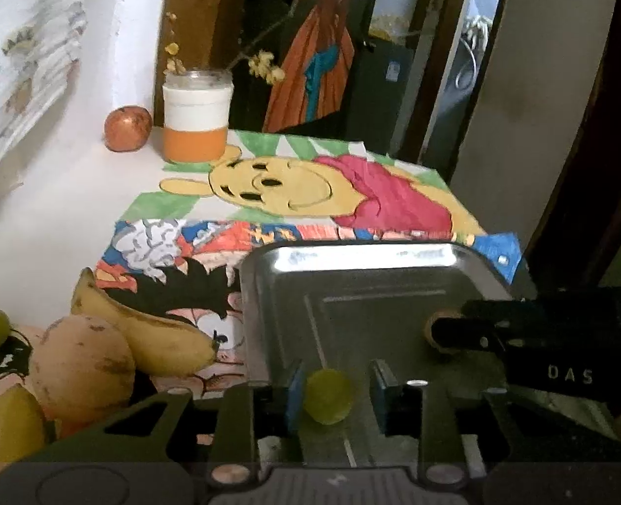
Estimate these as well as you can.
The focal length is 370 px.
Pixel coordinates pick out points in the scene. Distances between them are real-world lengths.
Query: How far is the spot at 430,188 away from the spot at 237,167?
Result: In the real scene, the spot at 430,188 and the spot at 237,167 are separated by 25.7 cm, point to point.
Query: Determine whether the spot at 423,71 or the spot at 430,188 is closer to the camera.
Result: When the spot at 423,71 and the spot at 430,188 are compared by distance to the camera, the closer is the spot at 430,188.
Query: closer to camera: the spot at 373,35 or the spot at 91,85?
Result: The spot at 373,35 and the spot at 91,85 differ in depth, and the closer of them is the spot at 91,85.
